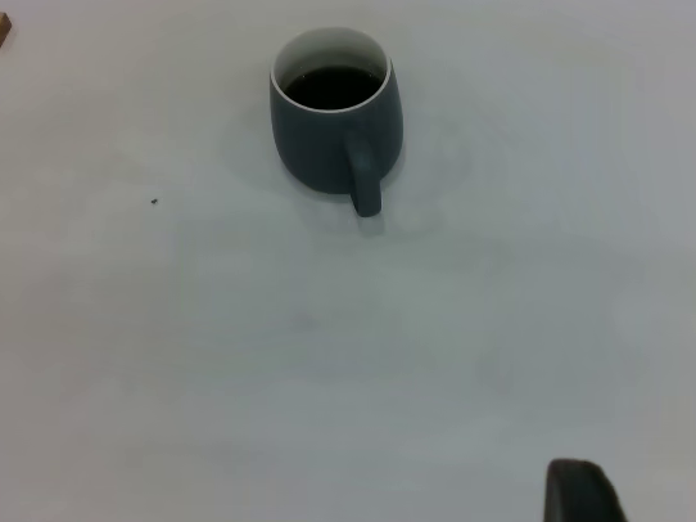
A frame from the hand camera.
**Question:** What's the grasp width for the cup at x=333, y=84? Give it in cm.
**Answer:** Roughly 9.1cm.

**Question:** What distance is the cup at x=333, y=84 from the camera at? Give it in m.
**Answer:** Maybe 0.570m.

